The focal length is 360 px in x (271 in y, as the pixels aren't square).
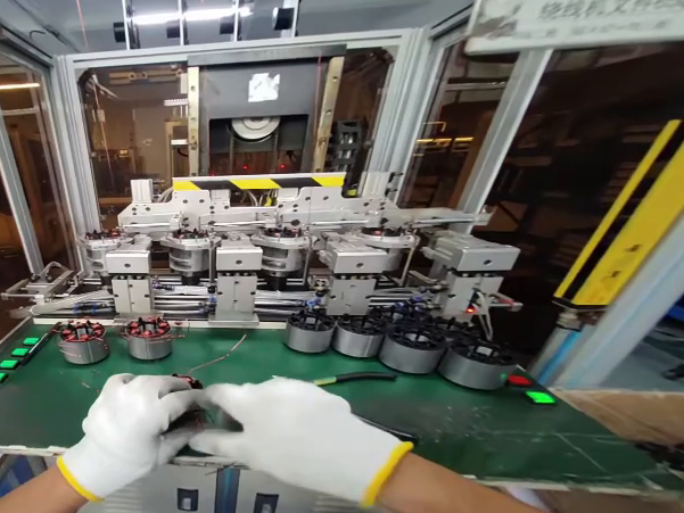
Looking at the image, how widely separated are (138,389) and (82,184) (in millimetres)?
1027

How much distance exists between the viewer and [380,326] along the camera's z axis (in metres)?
0.56

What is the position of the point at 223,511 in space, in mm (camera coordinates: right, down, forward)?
(-216, 735, 678)

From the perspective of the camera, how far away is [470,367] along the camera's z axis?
0.51 m

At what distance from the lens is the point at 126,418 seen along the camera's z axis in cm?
23.6

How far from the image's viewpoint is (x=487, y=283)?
0.61 meters

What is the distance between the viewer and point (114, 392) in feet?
0.86

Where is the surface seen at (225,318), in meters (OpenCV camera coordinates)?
(-0.164, 0.122, 0.535)

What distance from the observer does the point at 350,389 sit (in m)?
0.47

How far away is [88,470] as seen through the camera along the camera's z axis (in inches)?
8.29

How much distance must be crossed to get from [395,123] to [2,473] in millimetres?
1370

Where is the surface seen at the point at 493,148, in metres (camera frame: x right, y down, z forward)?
(0.244, -0.258, 0.917)

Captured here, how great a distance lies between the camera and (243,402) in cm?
24.6

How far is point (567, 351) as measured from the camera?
0.65 meters
